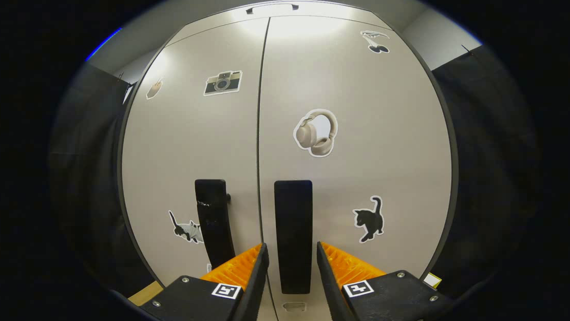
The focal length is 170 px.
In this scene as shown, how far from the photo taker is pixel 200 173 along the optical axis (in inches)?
6.74

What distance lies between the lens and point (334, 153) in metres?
0.162

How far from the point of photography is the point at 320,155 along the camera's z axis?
0.536 ft

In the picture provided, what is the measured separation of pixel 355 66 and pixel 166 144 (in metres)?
0.277

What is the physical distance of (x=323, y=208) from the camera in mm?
158

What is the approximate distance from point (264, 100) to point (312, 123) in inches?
2.45

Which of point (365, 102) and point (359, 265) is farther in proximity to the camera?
point (365, 102)

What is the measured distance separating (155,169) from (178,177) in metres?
0.051

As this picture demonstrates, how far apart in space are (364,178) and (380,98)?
0.114 m

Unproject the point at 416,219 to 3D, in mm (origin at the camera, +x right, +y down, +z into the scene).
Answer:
(166, 82, 145)

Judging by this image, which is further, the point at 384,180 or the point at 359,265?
the point at 384,180

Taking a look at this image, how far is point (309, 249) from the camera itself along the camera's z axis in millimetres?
126

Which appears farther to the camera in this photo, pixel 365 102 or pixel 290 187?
pixel 365 102

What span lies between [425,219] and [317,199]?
0.522 ft

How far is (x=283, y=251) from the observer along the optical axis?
12.7 centimetres

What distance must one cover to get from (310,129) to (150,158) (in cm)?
22.4

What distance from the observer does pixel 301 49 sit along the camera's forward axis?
17.9cm

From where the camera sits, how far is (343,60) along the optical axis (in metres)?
0.173

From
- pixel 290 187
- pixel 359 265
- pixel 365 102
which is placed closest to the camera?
pixel 359 265

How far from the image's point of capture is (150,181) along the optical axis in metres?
0.177

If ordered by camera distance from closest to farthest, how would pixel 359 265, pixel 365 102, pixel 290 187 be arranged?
pixel 359 265 < pixel 290 187 < pixel 365 102

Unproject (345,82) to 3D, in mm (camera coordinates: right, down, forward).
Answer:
(72, -108, 169)

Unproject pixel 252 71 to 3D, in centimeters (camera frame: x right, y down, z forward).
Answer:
(-4.2, -13.1, 18.0)
